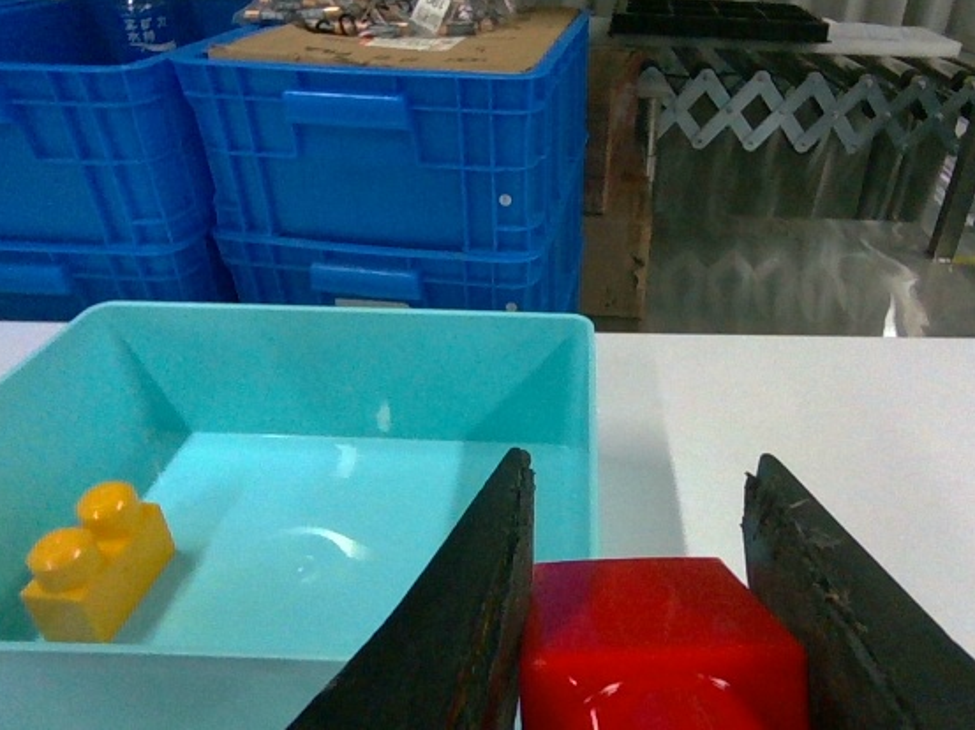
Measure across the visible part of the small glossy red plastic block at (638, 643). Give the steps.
Real size ≈ 3.1 cm
Opposite edges: (524, 643), (797, 643)
Apparent size = 797 - 524 = 273 px
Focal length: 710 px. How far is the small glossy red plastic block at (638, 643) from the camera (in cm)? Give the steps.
Distance = focal length × real size / apparent size = 710 × 3.1 / 273 = 8.1 cm
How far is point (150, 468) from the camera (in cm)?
45.4
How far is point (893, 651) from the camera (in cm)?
6.6
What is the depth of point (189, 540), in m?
0.404
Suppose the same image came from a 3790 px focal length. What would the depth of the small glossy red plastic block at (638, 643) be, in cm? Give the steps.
Distance = focal length × real size / apparent size = 3790 × 3.1 / 273 = 43.0 cm
